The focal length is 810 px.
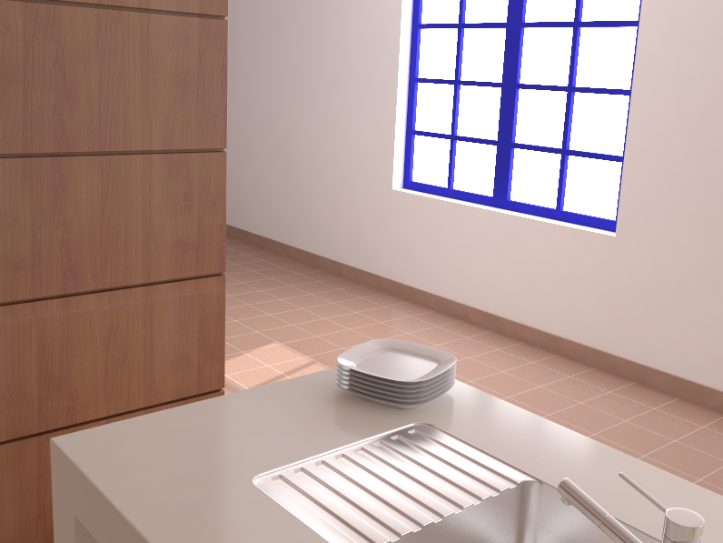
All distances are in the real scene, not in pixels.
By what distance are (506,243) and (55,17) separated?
3029mm

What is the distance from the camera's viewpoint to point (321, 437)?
4.94 feet

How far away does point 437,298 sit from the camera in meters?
5.11

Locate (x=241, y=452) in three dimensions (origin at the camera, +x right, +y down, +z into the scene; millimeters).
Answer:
(-211, 317, 1432)

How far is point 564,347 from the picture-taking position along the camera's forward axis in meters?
4.38

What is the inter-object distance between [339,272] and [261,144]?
137 cm

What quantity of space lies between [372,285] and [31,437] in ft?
11.2

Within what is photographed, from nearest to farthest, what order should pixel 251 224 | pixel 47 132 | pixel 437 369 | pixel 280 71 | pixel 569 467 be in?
pixel 569 467
pixel 437 369
pixel 47 132
pixel 280 71
pixel 251 224

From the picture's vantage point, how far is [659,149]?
3.80 m

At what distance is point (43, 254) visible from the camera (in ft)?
7.36

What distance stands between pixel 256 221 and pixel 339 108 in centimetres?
145

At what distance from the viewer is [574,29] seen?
4198 mm

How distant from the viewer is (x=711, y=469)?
317cm

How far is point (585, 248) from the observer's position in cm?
420

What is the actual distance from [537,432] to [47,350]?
4.74ft

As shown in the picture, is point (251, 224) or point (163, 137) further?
point (251, 224)

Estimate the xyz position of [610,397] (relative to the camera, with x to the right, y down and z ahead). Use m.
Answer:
(1.20, 0.60, 3.85)

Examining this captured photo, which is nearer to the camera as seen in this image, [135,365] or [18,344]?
[18,344]

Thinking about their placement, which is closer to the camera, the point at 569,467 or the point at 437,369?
the point at 569,467

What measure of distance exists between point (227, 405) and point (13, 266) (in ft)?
3.05

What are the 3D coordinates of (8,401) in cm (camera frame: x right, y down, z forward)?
(-98, 36, 228)

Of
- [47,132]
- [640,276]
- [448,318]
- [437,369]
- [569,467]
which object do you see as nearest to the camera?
[569,467]

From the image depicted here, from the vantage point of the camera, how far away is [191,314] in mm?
2583
